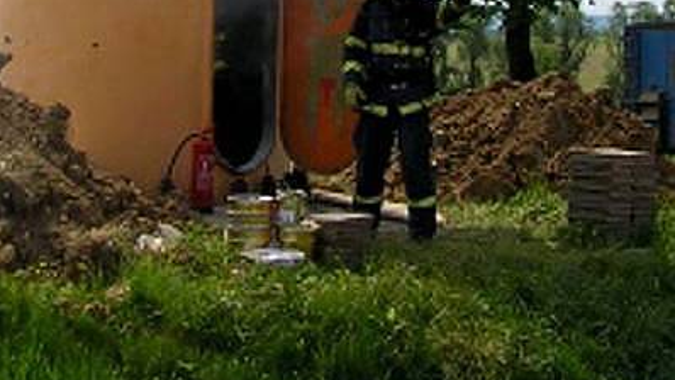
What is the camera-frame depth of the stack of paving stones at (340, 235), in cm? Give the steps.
Opposite edges: (314, 238), (374, 238)
Actual size parallel to the image plane ≈ 29.6 cm
Size in the image = 374 - 314 = 60 px
Focal length ≈ 1720 px
Depth = focal length * actual size / size in the image = 1720 * 29.6 / 60 = 848.5 cm
